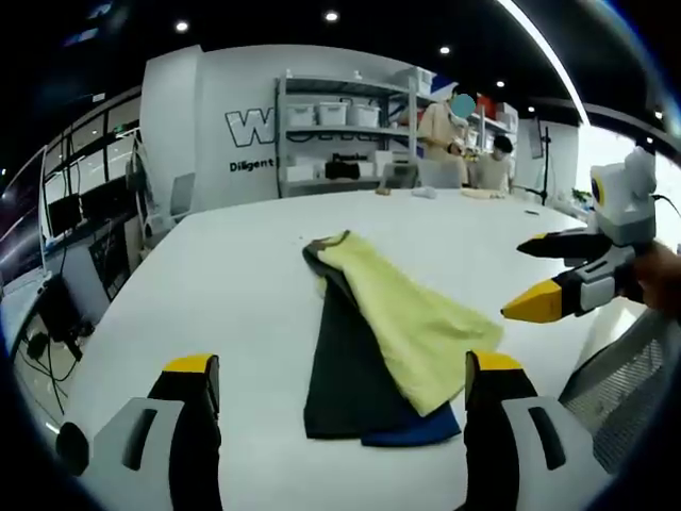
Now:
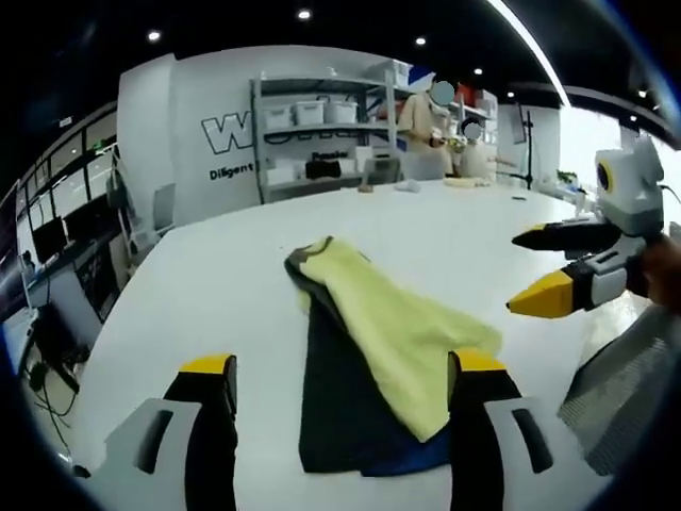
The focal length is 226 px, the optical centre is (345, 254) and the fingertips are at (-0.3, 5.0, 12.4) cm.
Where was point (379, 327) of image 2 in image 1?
[390, 313]
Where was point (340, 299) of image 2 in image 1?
[356, 286]
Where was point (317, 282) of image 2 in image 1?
[335, 268]
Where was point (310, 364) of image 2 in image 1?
[321, 340]
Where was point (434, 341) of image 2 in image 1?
[441, 330]
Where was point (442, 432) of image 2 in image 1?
[442, 409]
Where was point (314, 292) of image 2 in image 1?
[331, 276]
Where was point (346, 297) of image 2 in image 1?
[361, 285]
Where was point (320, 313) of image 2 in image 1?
[335, 296]
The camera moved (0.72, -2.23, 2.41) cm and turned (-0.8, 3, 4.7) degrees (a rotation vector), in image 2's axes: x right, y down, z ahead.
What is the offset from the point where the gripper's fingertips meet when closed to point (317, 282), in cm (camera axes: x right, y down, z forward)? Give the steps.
Same point in image 1: (335, 268)
Lens distortion: small
Corrected for the turn = (335, 268) rotated by (0.8, -3, -4.7) degrees = (324, 266)
Parallax in y = 266 - 282 = -16 px
Pixels from centre = 266 - 254 = 12 px
Depth = (focal length * move down - pixels from centre * move ahead) / parallax = (226 * (-2.23) - 12 * 2.41) / (-16) = (-503.98 - 28.92) / (-16) = -532.9 / (-16) = 33.3 cm
Right of the camera = (x - centre x) * depth / focal length = (317 - 345) * 33.3 / 226 = -4.1 cm
Down from the camera = (y - centre y) * depth / focal length = (282 - 254) * 33.3 / 226 = 4.1 cm
Offset = (right, down, depth) - fingertips = (-4.1, 4.1, 33.3) - (-0.3, 5.0, 12.4) = (-3.8, -0.9, 20.9) cm
Is that point where the fingertips would close? no
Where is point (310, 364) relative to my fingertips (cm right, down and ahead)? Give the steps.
Same point in image 1: (321, 340)
Lens distortion: too large to triangulate
Estimated depth: about 22.5 cm
Right of the camera: about -3.9 cm
Down from the camera: about 12.0 cm
Offset = (right, down, depth) - fingertips = (-3.9, 12.0, 22.5) - (-0.3, 5.0, 12.4) = (-3.6, 7.0, 10.1) cm
Is that point where the fingertips would close? no
